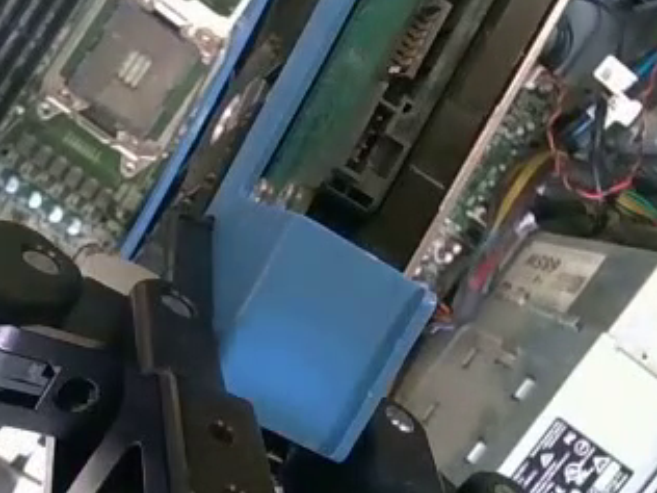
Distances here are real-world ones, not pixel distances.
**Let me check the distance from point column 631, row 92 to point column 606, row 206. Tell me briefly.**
Close to 6.2 cm.

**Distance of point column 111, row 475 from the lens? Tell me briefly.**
Estimated at 9.9 cm.

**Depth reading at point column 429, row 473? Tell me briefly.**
Approximately 12.4 cm.

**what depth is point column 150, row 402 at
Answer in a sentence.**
The camera is 9.6 cm from point column 150, row 402.

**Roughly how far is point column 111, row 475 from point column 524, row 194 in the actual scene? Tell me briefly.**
Somewhere around 38.2 cm.

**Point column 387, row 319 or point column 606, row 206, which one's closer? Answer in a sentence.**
The nearer one is point column 387, row 319.

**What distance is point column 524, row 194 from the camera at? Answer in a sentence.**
Its depth is about 45.4 cm.

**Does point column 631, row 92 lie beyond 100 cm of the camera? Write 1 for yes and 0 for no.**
0

